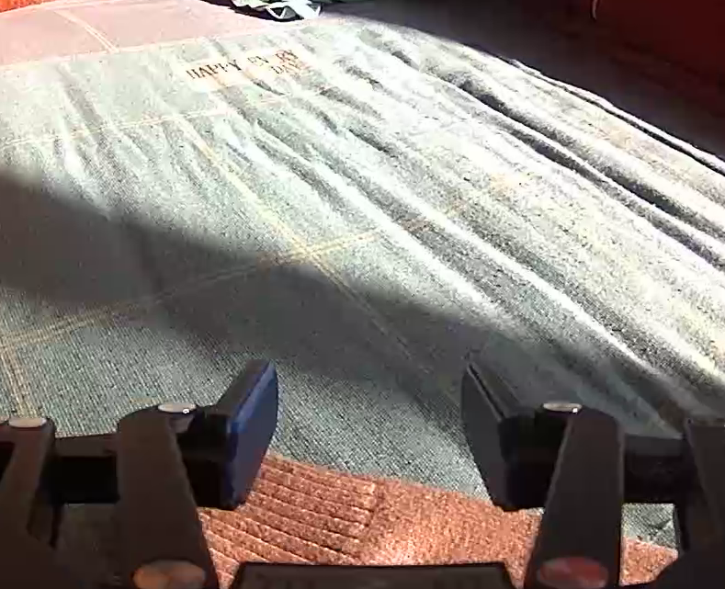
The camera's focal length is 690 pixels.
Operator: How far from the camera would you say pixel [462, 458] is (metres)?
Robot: 0.247 m.
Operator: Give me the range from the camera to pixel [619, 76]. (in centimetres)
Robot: 61.5 cm.
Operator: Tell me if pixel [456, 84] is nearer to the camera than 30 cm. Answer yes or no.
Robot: No.
